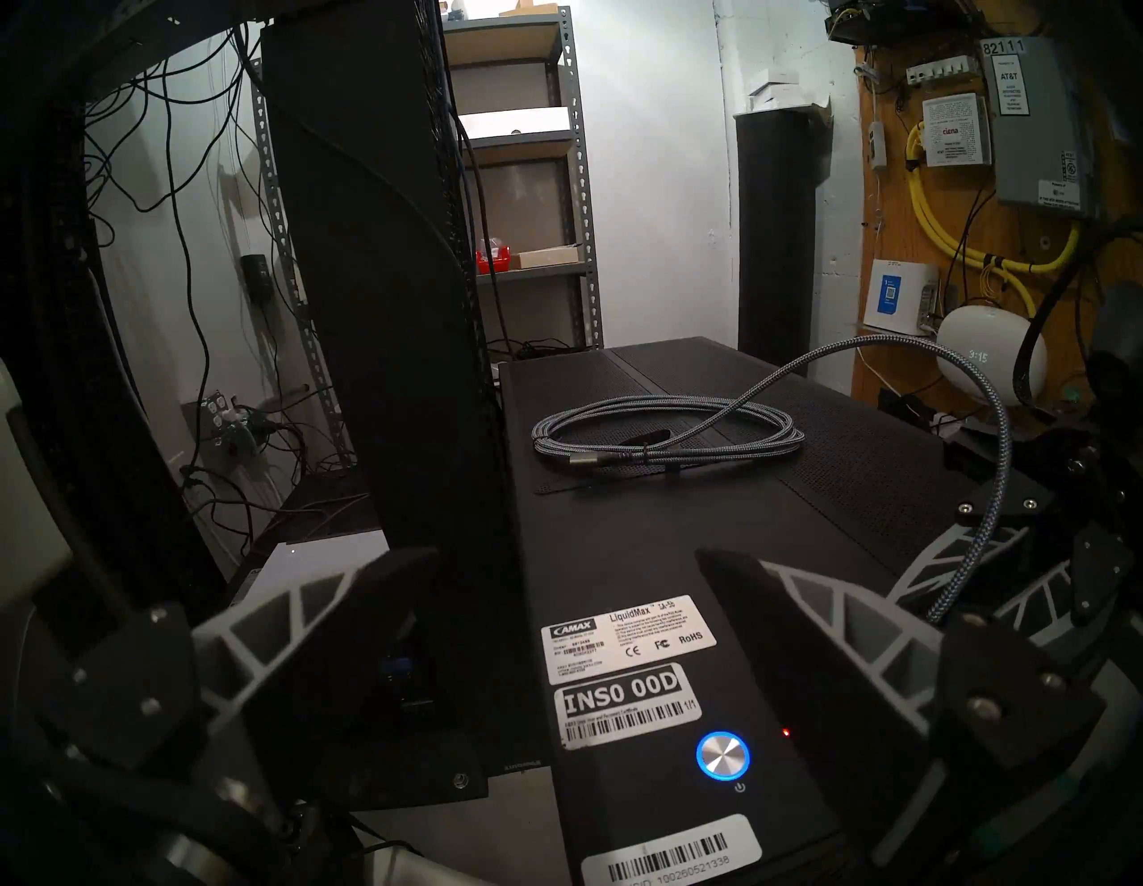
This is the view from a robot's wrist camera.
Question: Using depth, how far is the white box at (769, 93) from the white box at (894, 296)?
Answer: 32.0 inches

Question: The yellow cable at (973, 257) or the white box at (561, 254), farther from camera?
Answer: the white box

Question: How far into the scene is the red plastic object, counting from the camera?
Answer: 52.0 inches

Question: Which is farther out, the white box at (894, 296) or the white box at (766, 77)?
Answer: the white box at (766, 77)

